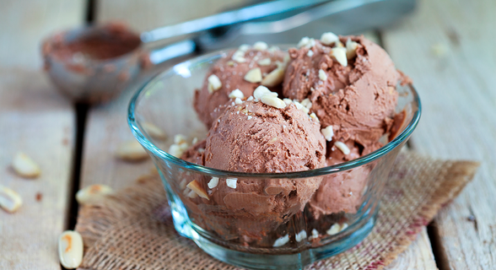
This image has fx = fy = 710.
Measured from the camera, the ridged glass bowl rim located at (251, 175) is 256mm away.
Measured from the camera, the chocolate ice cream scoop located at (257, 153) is 271mm away.
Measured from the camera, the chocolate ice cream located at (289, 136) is 274mm away.
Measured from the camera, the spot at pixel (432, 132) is 390mm away.
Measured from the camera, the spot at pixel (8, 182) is 364mm away.
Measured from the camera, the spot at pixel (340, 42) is 306mm away.
